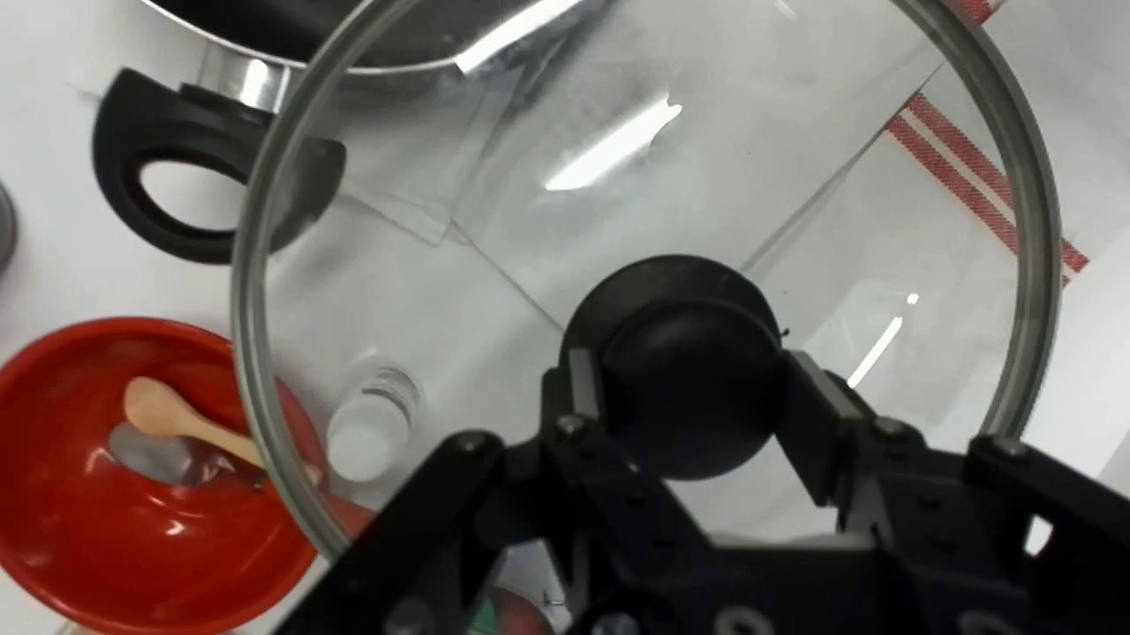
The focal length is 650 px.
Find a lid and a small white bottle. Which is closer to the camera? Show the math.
Lid: pixel (724, 130), depth ≈ 33.8 cm
Small white bottle: pixel (378, 411), depth ≈ 30.7 cm
Depths: 30.7 < 33.8
Answer: small white bottle
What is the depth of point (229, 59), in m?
0.229
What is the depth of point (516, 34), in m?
0.323
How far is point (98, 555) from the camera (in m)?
0.347
